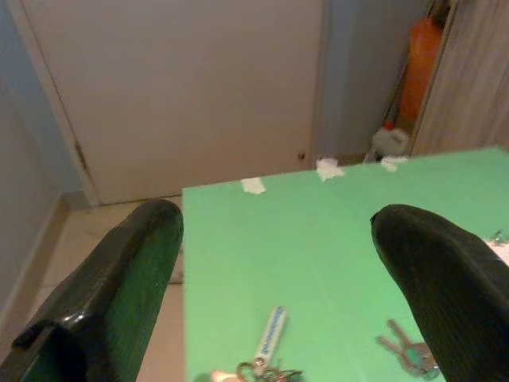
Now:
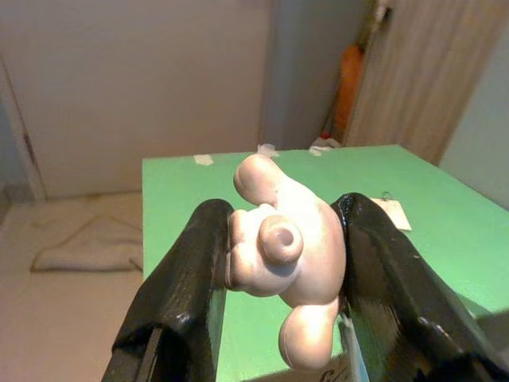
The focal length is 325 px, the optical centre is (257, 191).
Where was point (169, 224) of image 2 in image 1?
[213, 281]
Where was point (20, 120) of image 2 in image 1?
[69, 131]
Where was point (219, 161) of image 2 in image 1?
[271, 188]
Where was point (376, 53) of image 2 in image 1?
[461, 26]
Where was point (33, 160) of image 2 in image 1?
[85, 168]
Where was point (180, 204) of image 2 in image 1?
[226, 250]
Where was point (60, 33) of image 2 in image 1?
[100, 38]
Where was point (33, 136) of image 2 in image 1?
[83, 145]
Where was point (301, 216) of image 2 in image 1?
out of view
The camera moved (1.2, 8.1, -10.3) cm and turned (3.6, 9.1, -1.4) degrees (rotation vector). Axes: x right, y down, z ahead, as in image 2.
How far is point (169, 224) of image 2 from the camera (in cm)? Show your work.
Match in image 1: (213, 281)
Lens distortion: small
With the camera's turn undone = (213, 281) rotated by (-3.6, -9.1, 1.4) degrees = (155, 305)
Parallax in y = 305 − 224 = 81 px
Pixels from centre = 305 − 191 = 114 px
Depth = (focal length × move down − pixels from centre × move ahead) / parallax = (325 × 8.1 − 114 × (-10.3)) / 81 = (2632.5 − (-1174.2)) / 81 = 3806.7 / 81 = 47.0 cm
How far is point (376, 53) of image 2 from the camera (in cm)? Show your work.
Match in image 1: (461, 26)
Lens distortion: small
With the camera's turn undone = (461, 26) rotated by (-3.6, -9.1, 1.4) degrees = (394, 67)
Parallax in x = 394 − 376 = 18 px
Pixels from centre = 394 − 257 = 137 px
Depth = (focal length × move right − pixels from centre × move ahead) / parallax = (325 × 1.2 − 137 × (-10.3)) / 18 = (390 − (-1411.1)) / 18 = 1801.1 / 18 = 100.1 cm
